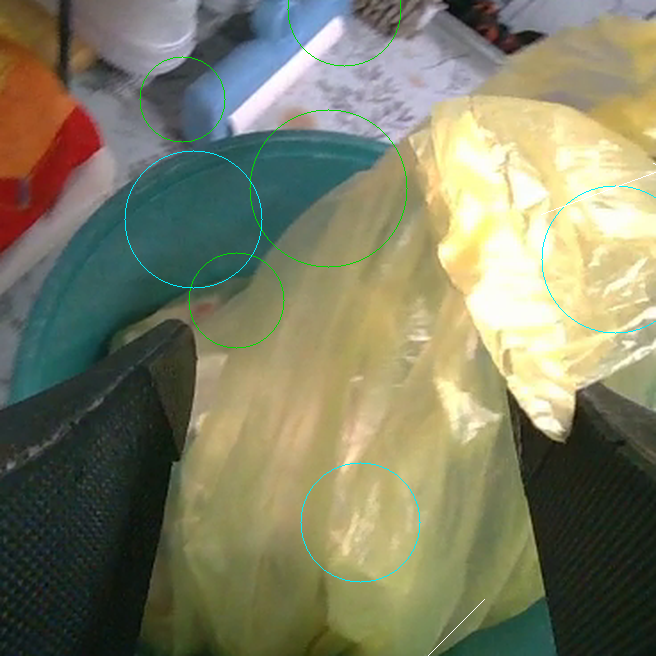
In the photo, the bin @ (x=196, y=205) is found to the left of the gripper.
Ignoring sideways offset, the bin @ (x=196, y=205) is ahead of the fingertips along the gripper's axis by 13.0 cm.
